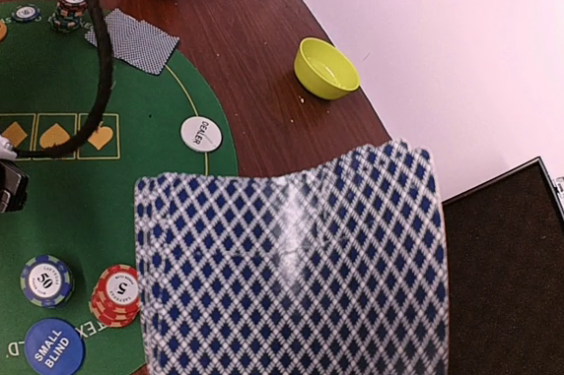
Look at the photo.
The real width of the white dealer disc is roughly 2 inches.
